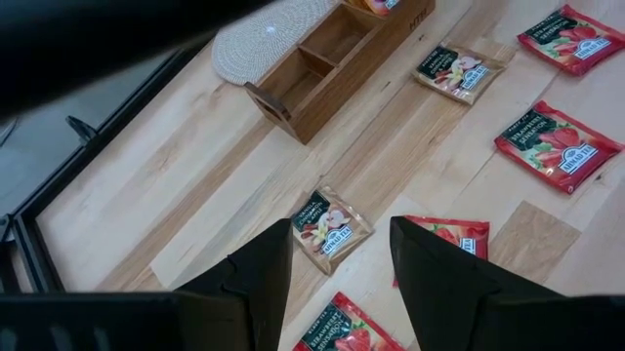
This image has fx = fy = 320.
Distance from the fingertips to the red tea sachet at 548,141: 10.6 inches.
